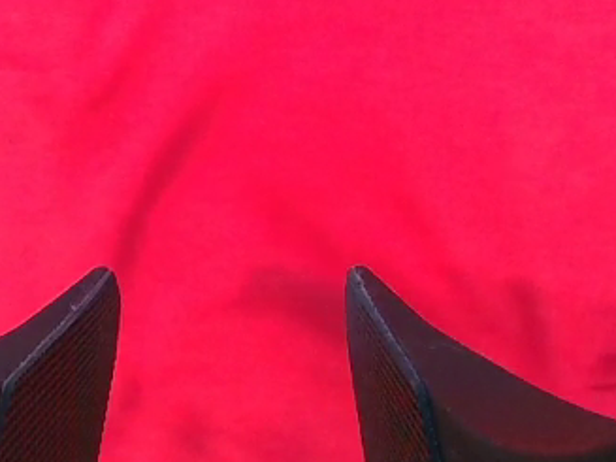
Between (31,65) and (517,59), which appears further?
(31,65)

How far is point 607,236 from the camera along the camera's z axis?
0.19m

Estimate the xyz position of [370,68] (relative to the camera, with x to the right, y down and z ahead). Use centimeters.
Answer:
(1.7, -4.5, 20.4)

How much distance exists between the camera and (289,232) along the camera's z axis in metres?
0.21

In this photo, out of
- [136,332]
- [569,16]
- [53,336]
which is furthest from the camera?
[136,332]

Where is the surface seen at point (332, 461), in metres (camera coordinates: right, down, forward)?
(0.007, 0.067, 0.222)

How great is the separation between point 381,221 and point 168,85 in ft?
0.25

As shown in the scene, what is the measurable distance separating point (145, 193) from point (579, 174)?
123 millimetres

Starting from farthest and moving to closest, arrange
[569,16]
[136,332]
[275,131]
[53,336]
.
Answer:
[136,332] > [275,131] > [569,16] > [53,336]

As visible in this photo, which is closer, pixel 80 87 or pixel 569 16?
pixel 569 16

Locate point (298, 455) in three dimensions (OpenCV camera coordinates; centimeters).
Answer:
(-0.3, 6.7, 22.4)

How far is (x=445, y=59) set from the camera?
20.0 centimetres

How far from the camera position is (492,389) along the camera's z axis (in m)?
0.09

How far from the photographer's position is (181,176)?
22.0 cm

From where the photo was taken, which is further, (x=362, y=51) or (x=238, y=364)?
(x=238, y=364)

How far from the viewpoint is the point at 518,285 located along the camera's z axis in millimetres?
204

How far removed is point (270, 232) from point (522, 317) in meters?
0.07

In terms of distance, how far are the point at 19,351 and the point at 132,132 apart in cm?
13.3

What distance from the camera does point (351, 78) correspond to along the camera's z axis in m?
0.20

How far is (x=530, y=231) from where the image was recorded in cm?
20.1

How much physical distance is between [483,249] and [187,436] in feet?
0.35

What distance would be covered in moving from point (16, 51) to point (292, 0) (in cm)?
9.2

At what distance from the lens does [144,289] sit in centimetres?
22.8
